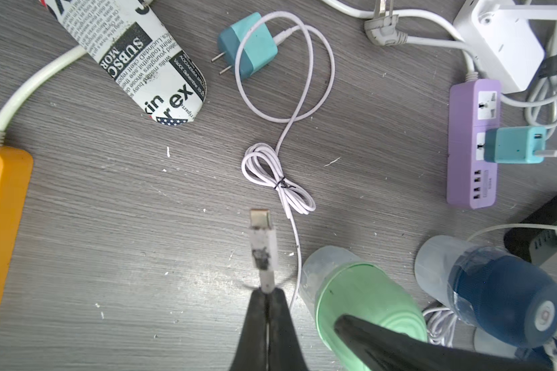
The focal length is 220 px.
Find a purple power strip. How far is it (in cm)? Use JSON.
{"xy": [475, 112], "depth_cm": 28.2}
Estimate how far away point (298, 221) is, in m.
0.270
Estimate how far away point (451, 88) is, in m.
0.302
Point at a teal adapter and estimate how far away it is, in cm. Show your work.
Pixel: (512, 144)
Endpoints: (512, 127), (512, 163)
Apparent span = 163 − 127 = 36 px
Actual span ≈ 4.0 cm
Depth = focal length × actual span / apparent span = 220 × 4.0 / 36 = 24.4 cm
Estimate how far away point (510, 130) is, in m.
0.262
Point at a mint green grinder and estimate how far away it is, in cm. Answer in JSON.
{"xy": [345, 285], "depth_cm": 19.8}
